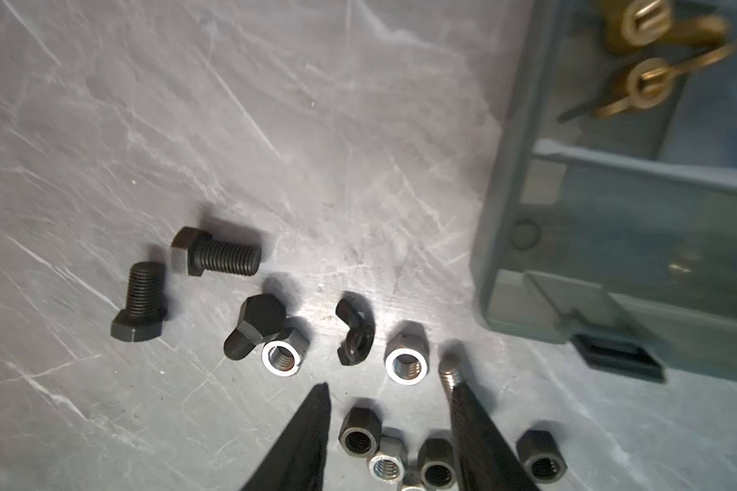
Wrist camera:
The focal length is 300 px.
Suppose a fan blew on the grey organizer box located at (649, 247) from the side that faces away from the centre of the picture. Which way would it get pushed, left or right?
Answer:
left
If the robot turned its wrist camera as little as possible so that the grey organizer box located at (649, 247) just slipped out of view, would it turn right or left?
Answer:
left
